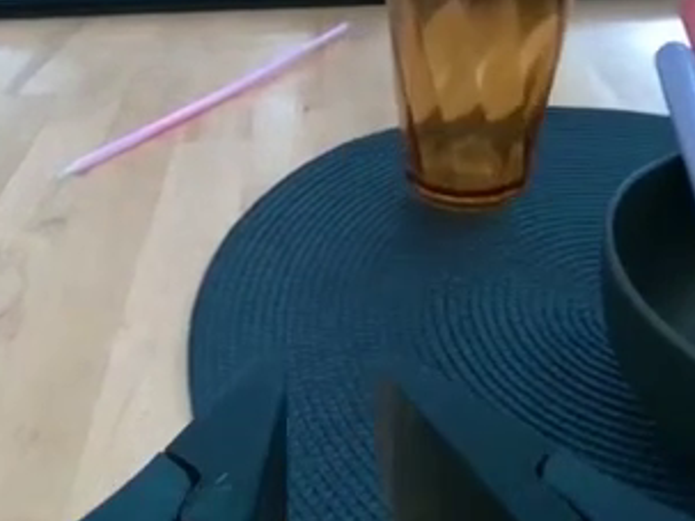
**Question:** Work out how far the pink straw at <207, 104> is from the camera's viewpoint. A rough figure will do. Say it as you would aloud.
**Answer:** twenty inches

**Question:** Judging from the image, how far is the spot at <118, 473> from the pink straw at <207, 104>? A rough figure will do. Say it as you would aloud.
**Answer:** twelve inches

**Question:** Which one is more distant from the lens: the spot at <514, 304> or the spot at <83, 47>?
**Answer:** the spot at <83, 47>

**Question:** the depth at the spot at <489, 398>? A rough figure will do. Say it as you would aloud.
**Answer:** twelve inches

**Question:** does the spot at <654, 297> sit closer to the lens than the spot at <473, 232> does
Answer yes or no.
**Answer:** yes

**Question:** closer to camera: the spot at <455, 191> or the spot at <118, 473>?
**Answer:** the spot at <118, 473>

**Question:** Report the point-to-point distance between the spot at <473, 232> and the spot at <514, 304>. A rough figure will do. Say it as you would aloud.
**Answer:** two inches

